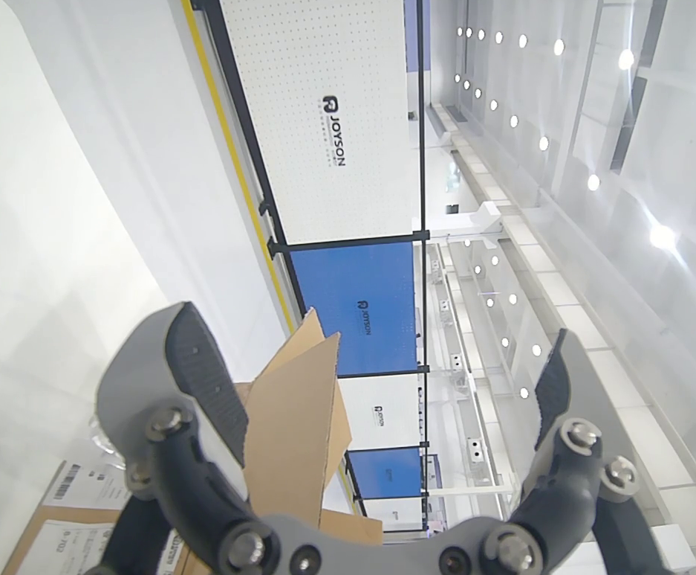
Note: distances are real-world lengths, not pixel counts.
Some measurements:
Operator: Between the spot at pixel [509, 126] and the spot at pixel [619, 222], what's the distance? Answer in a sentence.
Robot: The direct distance between the spot at pixel [509, 126] and the spot at pixel [619, 222] works out to 4.42 metres.
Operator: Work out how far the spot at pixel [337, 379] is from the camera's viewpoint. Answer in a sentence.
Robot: Along the camera's viewing axis, the spot at pixel [337, 379] is 3.56 metres out.
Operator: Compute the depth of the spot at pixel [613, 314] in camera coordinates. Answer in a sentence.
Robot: The spot at pixel [613, 314] appears at a camera distance of 6.17 metres.
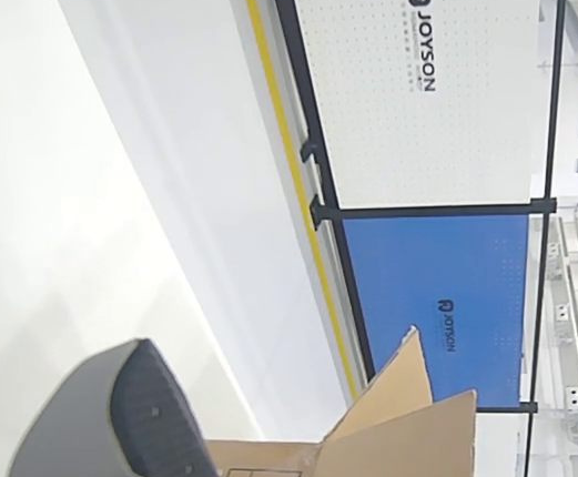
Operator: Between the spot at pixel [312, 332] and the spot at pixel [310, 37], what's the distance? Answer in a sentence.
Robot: The direct distance between the spot at pixel [312, 332] and the spot at pixel [310, 37] works out to 1.30 metres.
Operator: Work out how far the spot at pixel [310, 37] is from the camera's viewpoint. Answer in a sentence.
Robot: Along the camera's viewing axis, the spot at pixel [310, 37] is 2.37 metres out.
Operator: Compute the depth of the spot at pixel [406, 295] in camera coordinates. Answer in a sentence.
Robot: The spot at pixel [406, 295] appears at a camera distance of 2.89 metres.
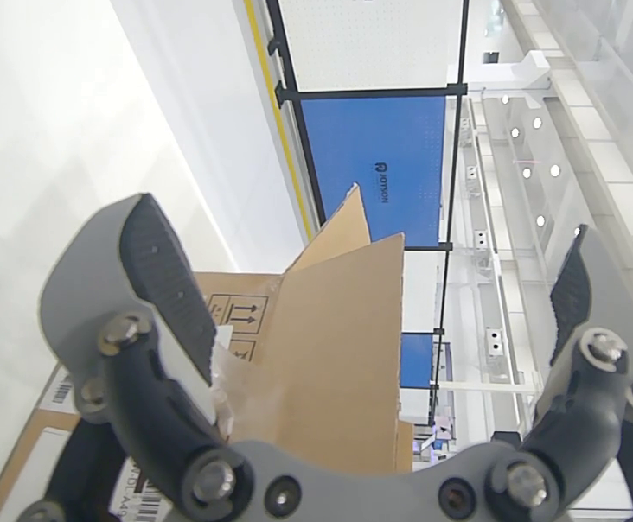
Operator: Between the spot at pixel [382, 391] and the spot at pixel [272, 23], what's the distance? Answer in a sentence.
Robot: The direct distance between the spot at pixel [382, 391] and the spot at pixel [272, 23] works out to 2.46 metres.
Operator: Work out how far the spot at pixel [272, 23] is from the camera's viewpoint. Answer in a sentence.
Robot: Along the camera's viewing axis, the spot at pixel [272, 23] is 2.23 metres out.
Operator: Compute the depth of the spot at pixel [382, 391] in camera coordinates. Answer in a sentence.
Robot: The spot at pixel [382, 391] appears at a camera distance of 0.23 metres.
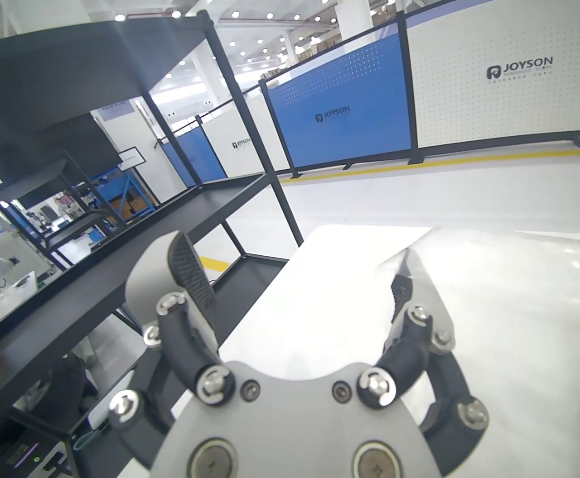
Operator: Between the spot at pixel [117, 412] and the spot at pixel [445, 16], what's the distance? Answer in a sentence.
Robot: The direct distance between the spot at pixel [117, 412] and the spot at pixel [445, 16] works out to 2.34 metres.
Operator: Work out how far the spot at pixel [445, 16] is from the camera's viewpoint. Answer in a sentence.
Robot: Along the camera's viewing axis, the spot at pixel [445, 16] is 1.34 metres out.
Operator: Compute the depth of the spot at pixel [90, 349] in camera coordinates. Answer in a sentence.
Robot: The spot at pixel [90, 349] appears at a camera distance of 1.35 metres.
